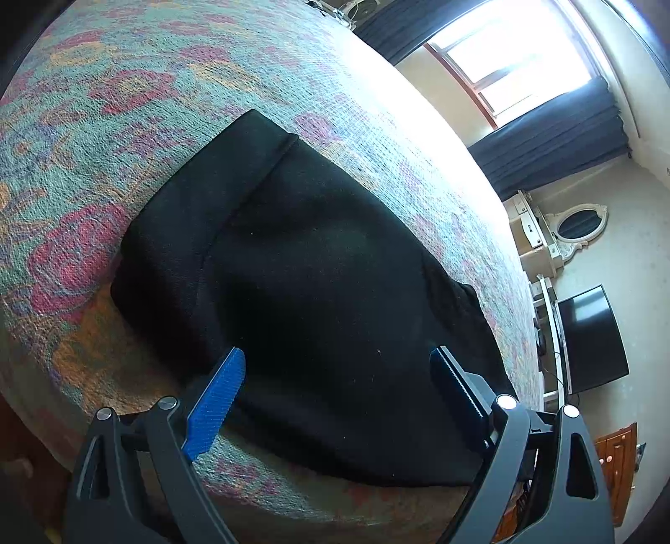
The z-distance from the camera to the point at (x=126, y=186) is 101 mm.
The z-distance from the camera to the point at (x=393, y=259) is 202 mm.
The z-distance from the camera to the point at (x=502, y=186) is 2635 mm.
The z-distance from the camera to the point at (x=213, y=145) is 121 mm.
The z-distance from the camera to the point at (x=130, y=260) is 80 mm.
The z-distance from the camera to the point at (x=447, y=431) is 179 mm.
